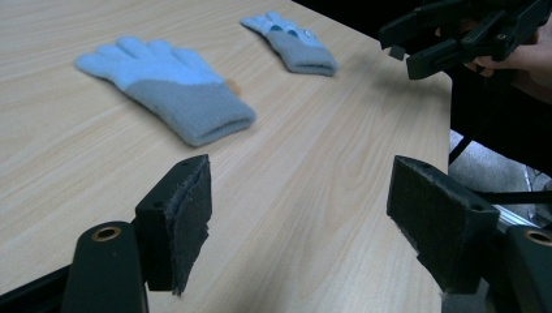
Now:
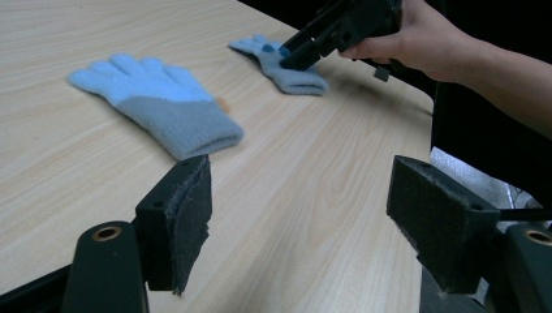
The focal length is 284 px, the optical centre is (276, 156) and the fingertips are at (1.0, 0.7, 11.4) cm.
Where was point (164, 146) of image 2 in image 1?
[175, 130]
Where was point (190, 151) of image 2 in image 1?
[202, 136]
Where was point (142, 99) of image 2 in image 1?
[151, 83]
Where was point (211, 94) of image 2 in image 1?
[221, 76]
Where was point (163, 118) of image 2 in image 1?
[172, 101]
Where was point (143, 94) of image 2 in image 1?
[152, 77]
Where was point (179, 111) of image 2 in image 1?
[189, 94]
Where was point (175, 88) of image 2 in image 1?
[183, 70]
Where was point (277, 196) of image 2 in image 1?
[292, 180]
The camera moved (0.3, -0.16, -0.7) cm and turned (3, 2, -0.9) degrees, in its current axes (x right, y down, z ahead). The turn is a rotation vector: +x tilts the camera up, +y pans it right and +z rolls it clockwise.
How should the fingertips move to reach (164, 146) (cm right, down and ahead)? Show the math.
Same point in image 1: (175, 130)
Lens distortion: small
Without the rotation = (175, 130) rotated by (-3, -2, 0.9) degrees = (164, 143)
Parallax in y = 143 - 146 = -3 px, too small to triangulate
Estimated depth: about 18.3 cm
Right of the camera = (x - centre x) * depth / focal length = (164 - 276) * 18.3 / 284 = -7.2 cm
Down from the camera = (y - centre y) * depth / focal length = (146 - 156) * 18.3 / 284 = -0.6 cm
From the fingertips = (right, down, depth) - fingertips = (-7.2, -0.6, 18.3) - (1.0, 0.7, 11.4) = (-8.2, -1.3, 6.9) cm
Between the fingers? no
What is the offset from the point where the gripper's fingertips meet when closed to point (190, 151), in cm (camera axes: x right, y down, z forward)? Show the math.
Same point in image 1: (202, 136)
Lens distortion: small
Without the rotation = (202, 136) rotated by (-3, -2, 0.9) degrees = (192, 150)
Parallax in x = 192 - 190 = 2 px, too small to triangulate
Estimated depth: about 18.0 cm
Right of the camera = (x - centre x) * depth / focal length = (190 - 276) * 18.0 / 284 = -5.5 cm
Down from the camera = (y - centre y) * depth / focal length = (151 - 156) * 18.0 / 284 = -0.3 cm
From the fingertips = (right, down, depth) - fingertips = (-5.5, -0.3, 18.0) - (1.0, 0.7, 11.4) = (-6.5, -1.0, 6.6) cm
Between the fingers? no
